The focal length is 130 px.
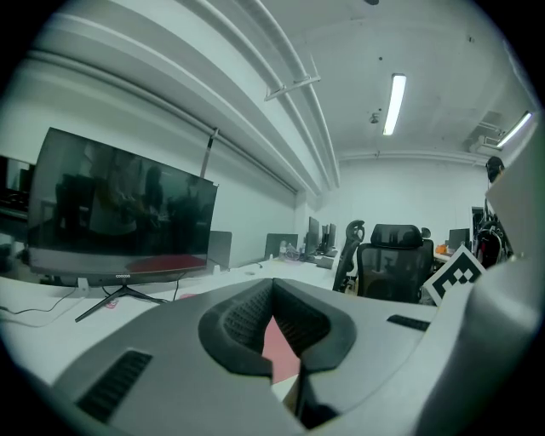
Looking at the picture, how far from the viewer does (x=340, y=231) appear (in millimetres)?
3119

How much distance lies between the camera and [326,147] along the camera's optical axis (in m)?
1.465

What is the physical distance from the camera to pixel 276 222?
194.6 cm

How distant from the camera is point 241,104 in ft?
2.922

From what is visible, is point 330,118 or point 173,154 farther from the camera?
point 330,118

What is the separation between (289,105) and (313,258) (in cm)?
155.6

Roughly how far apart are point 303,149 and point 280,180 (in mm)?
699

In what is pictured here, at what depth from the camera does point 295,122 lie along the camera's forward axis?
1101 millimetres

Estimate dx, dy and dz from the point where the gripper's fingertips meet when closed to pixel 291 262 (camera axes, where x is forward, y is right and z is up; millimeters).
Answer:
(1139, 182, -412)

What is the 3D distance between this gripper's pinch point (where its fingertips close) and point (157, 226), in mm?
450

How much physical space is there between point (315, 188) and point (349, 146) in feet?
5.036

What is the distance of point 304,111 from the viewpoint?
1904 mm

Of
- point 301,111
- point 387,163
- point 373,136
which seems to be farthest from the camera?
point 387,163

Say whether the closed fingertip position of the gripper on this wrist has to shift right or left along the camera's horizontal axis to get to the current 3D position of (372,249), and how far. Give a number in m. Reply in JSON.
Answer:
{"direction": "right", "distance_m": 0.733}

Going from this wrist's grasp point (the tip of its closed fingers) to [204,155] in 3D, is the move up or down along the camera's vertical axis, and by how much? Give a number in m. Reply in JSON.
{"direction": "up", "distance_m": 0.550}

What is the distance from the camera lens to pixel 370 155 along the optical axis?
108.79 inches

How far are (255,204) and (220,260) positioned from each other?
0.896 meters

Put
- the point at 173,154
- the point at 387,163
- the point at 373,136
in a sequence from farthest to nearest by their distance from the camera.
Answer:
1. the point at 387,163
2. the point at 373,136
3. the point at 173,154

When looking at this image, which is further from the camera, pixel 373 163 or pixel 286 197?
pixel 373 163

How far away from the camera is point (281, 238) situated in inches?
56.08

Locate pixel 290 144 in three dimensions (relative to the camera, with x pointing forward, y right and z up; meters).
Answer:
(1.559, 0.237, 0.949)

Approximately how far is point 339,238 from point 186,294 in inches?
133.00

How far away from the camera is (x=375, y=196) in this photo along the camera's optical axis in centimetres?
281.4

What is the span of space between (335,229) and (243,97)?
83.49 inches

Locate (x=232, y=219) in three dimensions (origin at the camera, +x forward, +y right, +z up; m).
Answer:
(1.199, -0.387, -0.026)

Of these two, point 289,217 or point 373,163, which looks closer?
point 289,217

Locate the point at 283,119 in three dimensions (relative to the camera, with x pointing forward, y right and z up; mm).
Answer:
(1359, 127, 1185)
